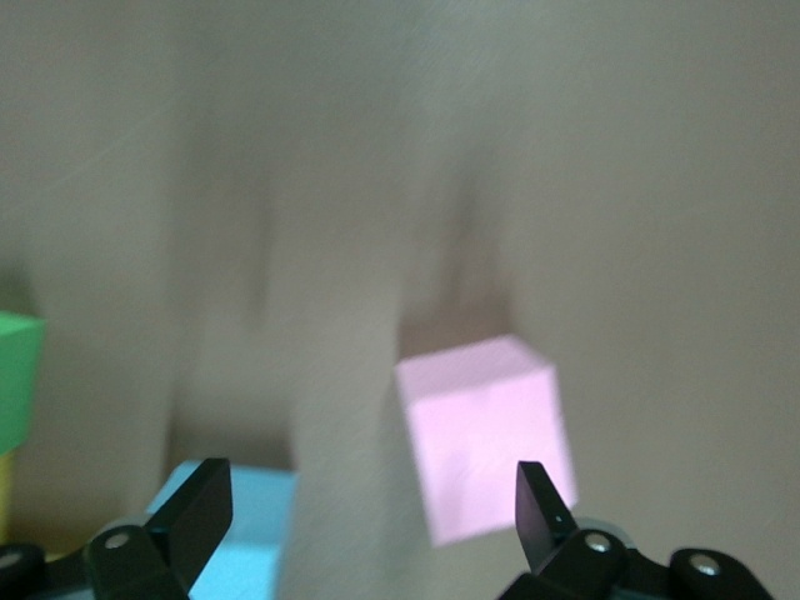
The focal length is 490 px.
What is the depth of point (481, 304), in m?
0.247
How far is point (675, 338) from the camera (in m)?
0.260
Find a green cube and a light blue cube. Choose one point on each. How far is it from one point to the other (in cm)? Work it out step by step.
Green cube: pixel (18, 379), depth ≈ 22.0 cm
Light blue cube: pixel (239, 540), depth ≈ 19.4 cm
Offset in the image plane ≈ 12.6 cm
Depth offset = 22.0 - 19.4 = 2.6 cm
Straight-line distance = sqrt(offset in the image plane^2 + depth offset^2) = sqrt(12.6^2 + 2.6^2) = 12.9 cm
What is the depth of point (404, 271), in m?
0.241
